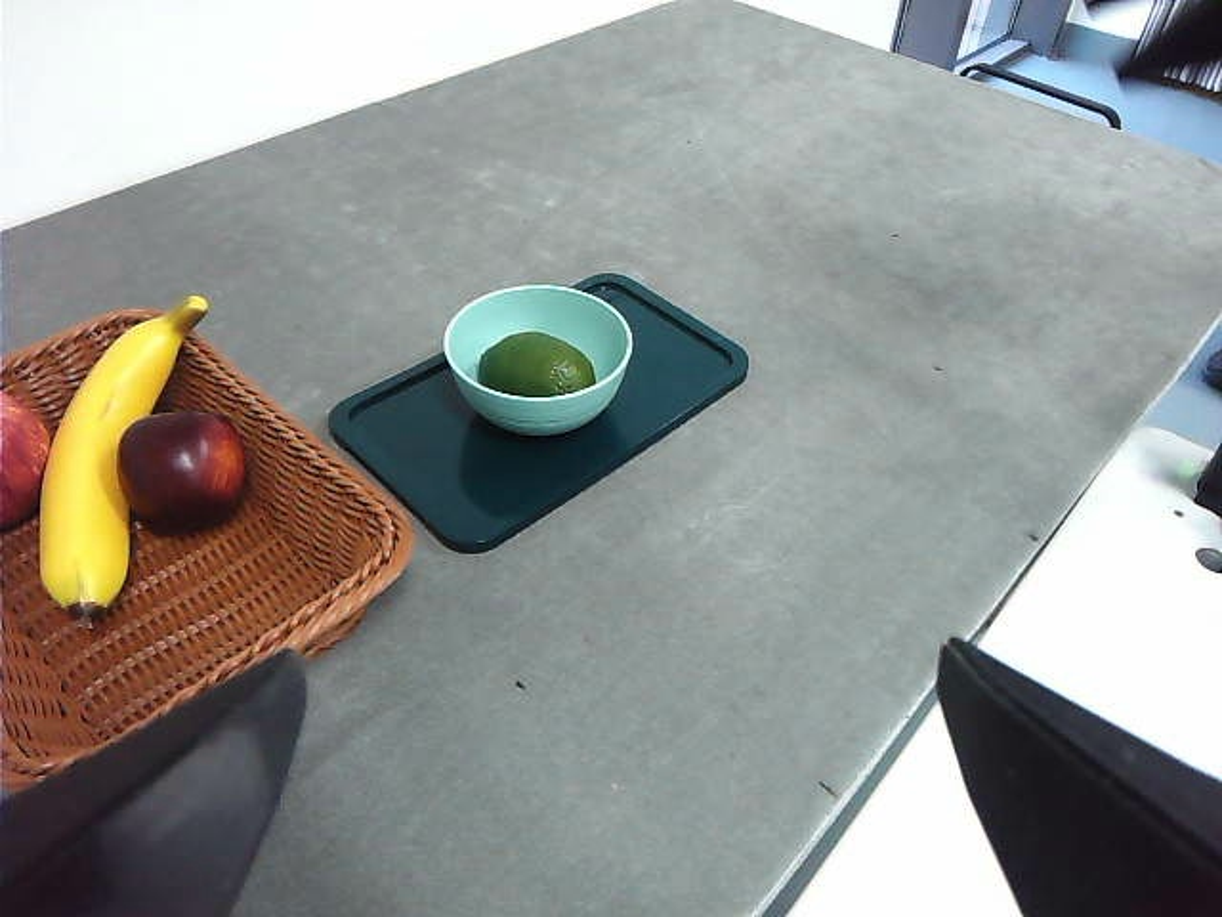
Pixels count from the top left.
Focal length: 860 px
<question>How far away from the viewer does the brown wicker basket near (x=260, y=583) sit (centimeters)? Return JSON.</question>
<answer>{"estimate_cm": 47.5}</answer>
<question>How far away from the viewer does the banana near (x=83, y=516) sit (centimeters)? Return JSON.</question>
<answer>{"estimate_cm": 45.4}</answer>
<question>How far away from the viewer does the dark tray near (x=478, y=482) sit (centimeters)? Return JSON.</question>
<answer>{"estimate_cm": 54.3}</answer>
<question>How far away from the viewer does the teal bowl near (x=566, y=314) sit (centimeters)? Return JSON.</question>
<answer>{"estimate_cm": 60.1}</answer>
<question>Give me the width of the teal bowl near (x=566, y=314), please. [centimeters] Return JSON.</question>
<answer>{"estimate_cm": 11.8}</answer>
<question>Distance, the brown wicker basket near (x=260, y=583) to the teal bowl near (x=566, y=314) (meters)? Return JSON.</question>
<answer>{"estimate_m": 0.263}</answer>
